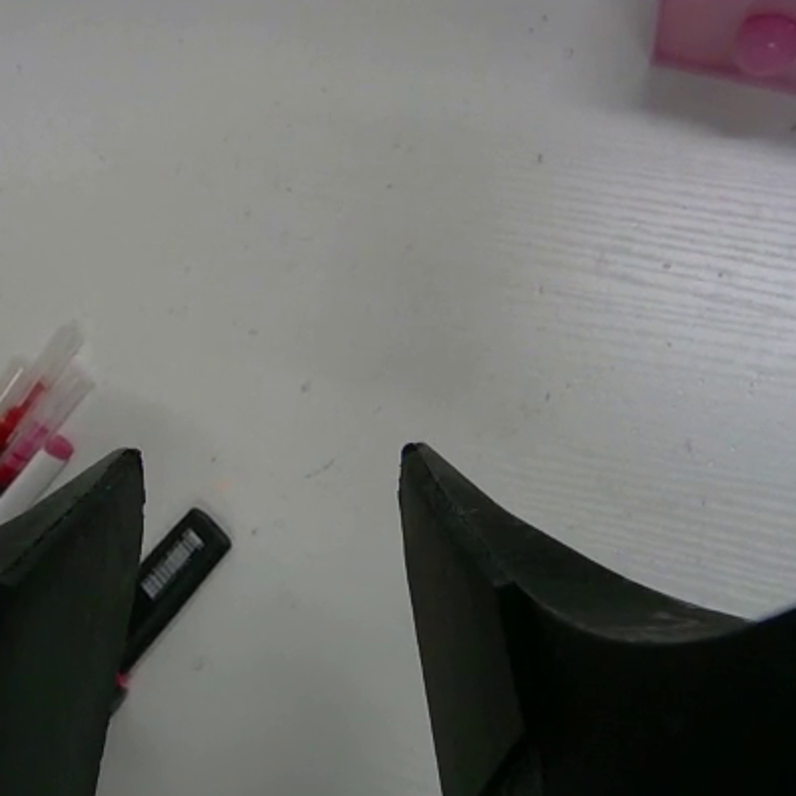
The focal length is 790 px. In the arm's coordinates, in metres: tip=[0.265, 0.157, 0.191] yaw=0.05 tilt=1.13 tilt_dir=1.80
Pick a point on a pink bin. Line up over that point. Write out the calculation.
Pink bin: pixel (771, 10)
Where the gripper would land: (444, 498)
Error right in the image ≈ 0.119 m
Error up in the image ≈ 0.141 m
Image right, in the arm's axes = (cos(yaw), sin(yaw)) = (cos(0.05), sin(0.05)) = (0.999, 0.050)
Image up, in the arm's axes = (-sin(yaw), cos(yaw)) = (-0.050, 0.999)
Move = error right · image right + error up · image up = 0.119 · (0.999, 0.050) + 0.141 · (-0.050, 0.999) = (0.112, 0.147) m
New position = tip + move = (0.265, 0.157) + (0.112, 0.147) = (0.377, 0.304) m
Length of the move = √(0.112² + 0.147²) = 0.185 m
Lined up before moving (within 0.02 m)? 0.185 ≥ 0.02, so no
